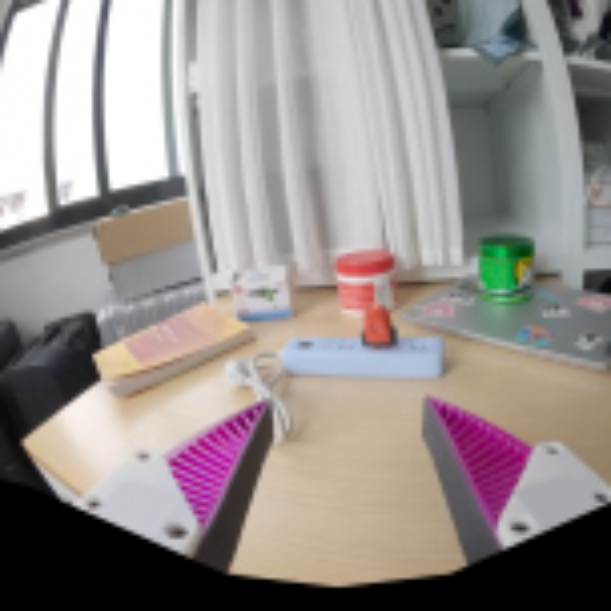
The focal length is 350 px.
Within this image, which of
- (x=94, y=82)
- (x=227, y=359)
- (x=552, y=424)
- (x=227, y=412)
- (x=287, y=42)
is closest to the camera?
(x=552, y=424)

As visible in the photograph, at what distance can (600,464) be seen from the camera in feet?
0.579

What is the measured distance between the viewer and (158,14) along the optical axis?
3.524ft

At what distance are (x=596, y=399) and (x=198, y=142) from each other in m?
0.824

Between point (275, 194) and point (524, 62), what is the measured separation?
0.601 metres

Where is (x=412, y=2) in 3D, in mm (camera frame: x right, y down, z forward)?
(183, -552, 439)

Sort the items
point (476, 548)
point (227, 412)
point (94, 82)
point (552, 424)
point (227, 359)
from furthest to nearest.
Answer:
point (94, 82) > point (227, 359) > point (227, 412) > point (552, 424) > point (476, 548)

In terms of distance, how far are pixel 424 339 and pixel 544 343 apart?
15.0 cm

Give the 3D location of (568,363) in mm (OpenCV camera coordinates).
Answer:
(293, 75, 311)

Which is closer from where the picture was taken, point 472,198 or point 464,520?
point 464,520

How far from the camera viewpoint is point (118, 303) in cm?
94.2

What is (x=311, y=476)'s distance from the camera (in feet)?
0.883

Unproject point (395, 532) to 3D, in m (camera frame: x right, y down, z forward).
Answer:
(0.057, 0.158, 0.198)

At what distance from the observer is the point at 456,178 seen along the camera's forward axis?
0.538m

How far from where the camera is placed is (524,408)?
0.279m

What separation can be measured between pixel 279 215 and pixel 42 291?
3.301 ft

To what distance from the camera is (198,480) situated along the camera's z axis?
0.093 m

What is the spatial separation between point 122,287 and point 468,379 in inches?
36.35

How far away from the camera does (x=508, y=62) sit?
0.496m

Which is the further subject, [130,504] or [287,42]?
[287,42]

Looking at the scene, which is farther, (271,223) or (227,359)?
(271,223)

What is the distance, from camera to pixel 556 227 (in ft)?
1.968

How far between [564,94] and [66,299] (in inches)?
61.56
